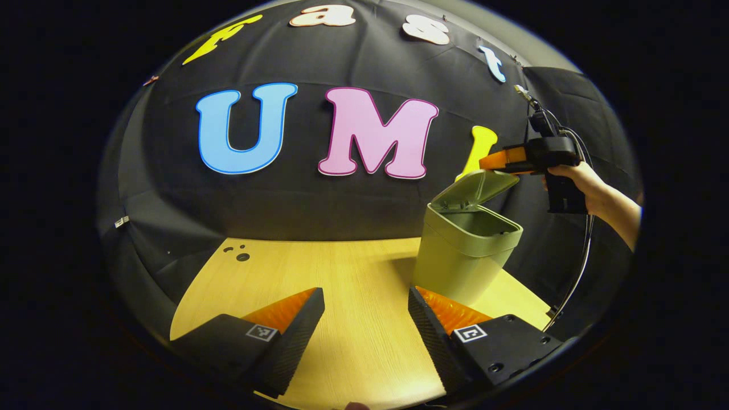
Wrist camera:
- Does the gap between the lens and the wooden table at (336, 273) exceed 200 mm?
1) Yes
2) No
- 1
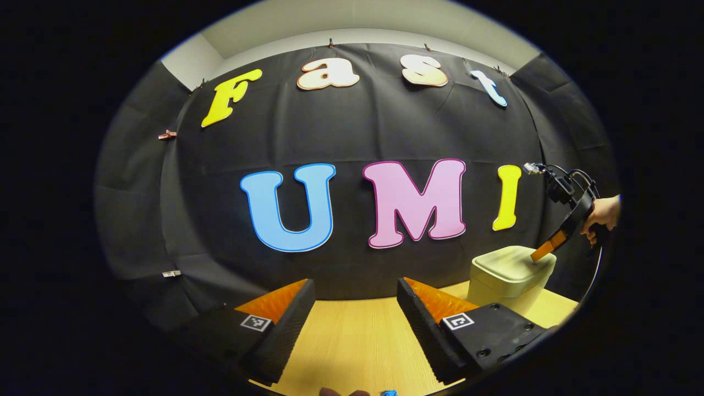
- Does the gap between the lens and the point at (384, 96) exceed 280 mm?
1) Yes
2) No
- 1
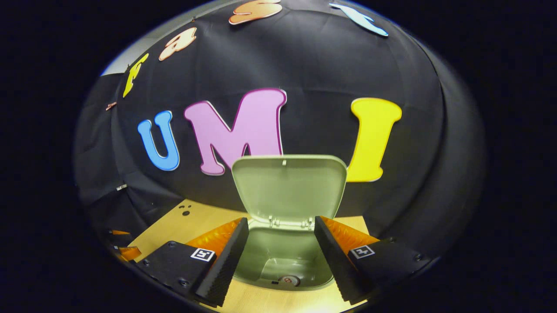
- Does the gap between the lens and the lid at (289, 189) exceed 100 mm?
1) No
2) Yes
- 2
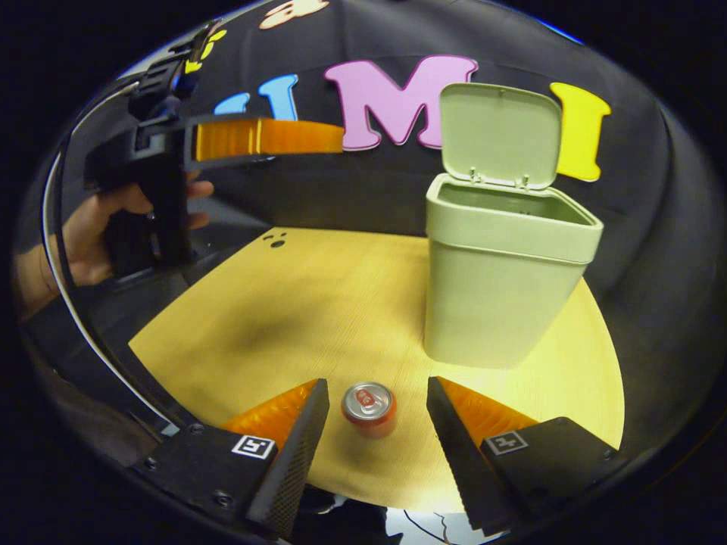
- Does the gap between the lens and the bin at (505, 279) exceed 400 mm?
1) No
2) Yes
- 1
